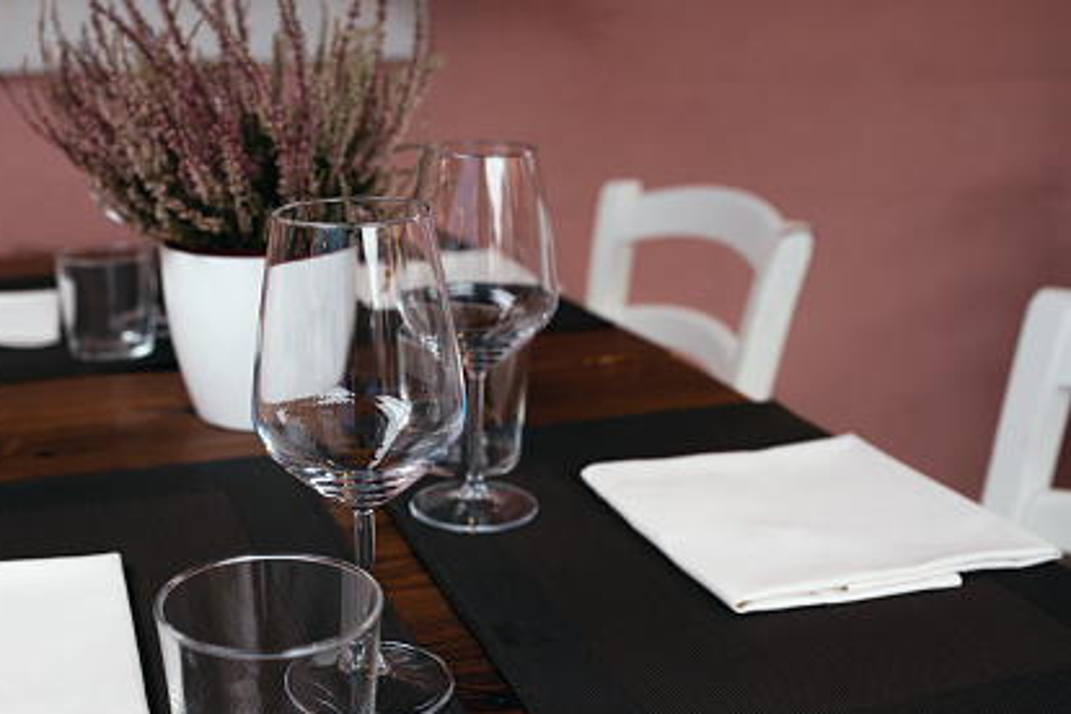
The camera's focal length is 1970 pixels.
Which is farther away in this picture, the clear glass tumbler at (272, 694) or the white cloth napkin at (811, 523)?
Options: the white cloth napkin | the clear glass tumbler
the white cloth napkin
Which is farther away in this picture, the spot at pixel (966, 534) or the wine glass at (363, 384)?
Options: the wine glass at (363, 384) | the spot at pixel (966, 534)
the spot at pixel (966, 534)
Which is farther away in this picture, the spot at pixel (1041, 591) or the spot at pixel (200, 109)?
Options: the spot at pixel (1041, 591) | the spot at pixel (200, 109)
the spot at pixel (200, 109)
